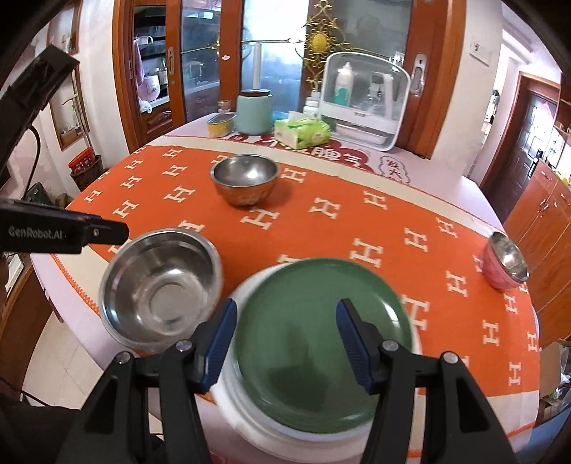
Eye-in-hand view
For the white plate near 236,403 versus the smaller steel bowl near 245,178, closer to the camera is the white plate.
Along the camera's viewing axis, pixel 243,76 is 688 mm out.
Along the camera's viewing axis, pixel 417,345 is 201 mm out.
